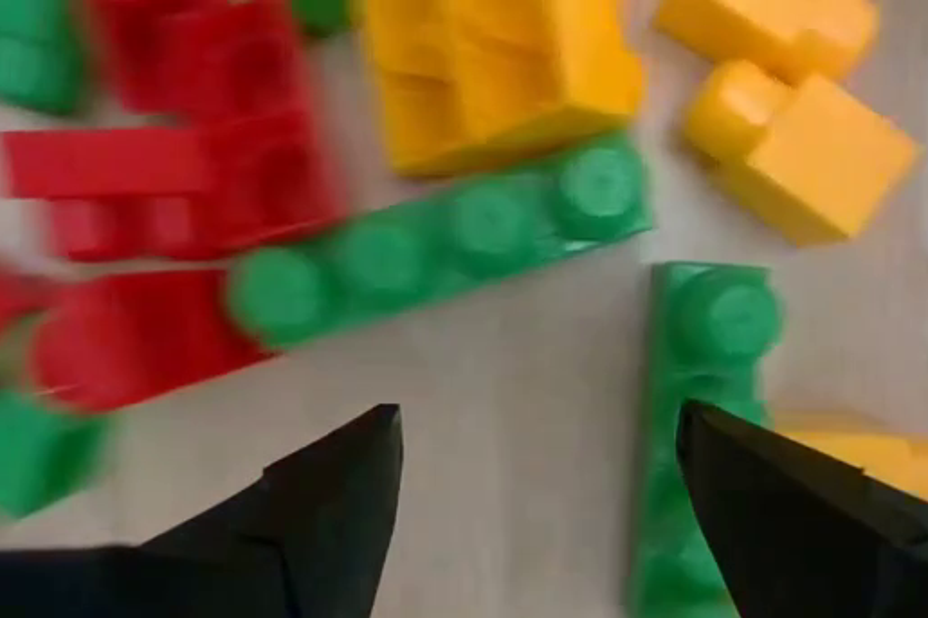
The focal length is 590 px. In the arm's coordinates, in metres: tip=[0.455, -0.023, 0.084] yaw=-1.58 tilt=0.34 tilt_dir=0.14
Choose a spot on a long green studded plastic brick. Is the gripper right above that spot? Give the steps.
Long green studded plastic brick: pixel (417, 253)
Going straight down, the gripper lands at: (533, 377)
Error right in the image ~ -0.033 m
Error up in the image ~ 0.038 m
Image right, in the arm's axes = (cos(yaw), sin(yaw)) = (cos(-1.58), sin(-1.58)) = (-0.009, -1.000)
Image up, in the arm's axes = (-sin(yaw), cos(yaw)) = (1.000, -0.009)
Move = error right * image right + error up * image up = -0.033 * (-0.009, -1.000) + 0.038 * (1.000, -0.009) = (0.038, 0.033) m
New position = tip + move = (0.455, -0.023) + (0.038, 0.033) = (0.493, 0.010) m
Length of the move = sqrt(0.038**2 + 0.033**2) = 0.050 m
Lined up (within 0.02 m)? 0.050 >= 0.02, so no
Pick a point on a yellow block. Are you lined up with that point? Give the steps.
Yellow block: pixel (813, 159)
Going straight down, the gripper lands at: (533, 377)
Error right in the image ~ 0.074 m
Error up in the image ~ 0.063 m
Image right, in the arm's axes = (cos(yaw), sin(yaw)) = (cos(-1.58), sin(-1.58)) = (-0.009, -1.000)
Image up, in the arm's axes = (-sin(yaw), cos(yaw)) = (1.000, -0.009)
Move = error right * image right + error up * image up = 0.074 * (-0.009, -1.000) + 0.063 * (1.000, -0.009) = (0.062, -0.075) m
New position = tip + move = (0.455, -0.023) + (0.062, -0.075) = (0.517, -0.098) m
Length of the move = sqrt(0.062**2 + (-0.075)**2) = 0.097 m
Lined up (within 0.02 m)? 0.097 >= 0.02, so no
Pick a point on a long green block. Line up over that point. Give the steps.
Long green block: pixel (0, 47)
Going straight down, the gripper lands at: (533, 377)
Error right in the image ~ -0.152 m
Error up in the image ~ 0.097 m
Image right, in the arm's axes = (cos(yaw), sin(yaw)) = (cos(-1.58), sin(-1.58)) = (-0.009, -1.000)
Image up, in the arm's axes = (-sin(yaw), cos(yaw)) = (1.000, -0.009)
Move = error right * image right + error up * image up = -0.152 * (-0.009, -1.000) + 0.097 * (1.000, -0.009) = (0.098, 0.151) m
New position = tip + move = (0.455, -0.023) + (0.098, 0.151) = (0.553, 0.128) m
Length of the move = sqrt(0.098**2 + 0.151**2) = 0.180 m
Lined up to begin with (within 0.02 m)? 0.180 >= 0.02, so no
